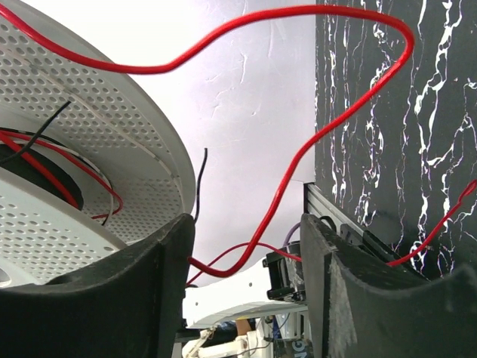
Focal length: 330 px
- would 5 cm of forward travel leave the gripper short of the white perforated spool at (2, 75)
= No
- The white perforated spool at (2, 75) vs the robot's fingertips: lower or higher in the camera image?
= Higher
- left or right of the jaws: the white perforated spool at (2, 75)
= left
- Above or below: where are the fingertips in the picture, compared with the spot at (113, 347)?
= Above
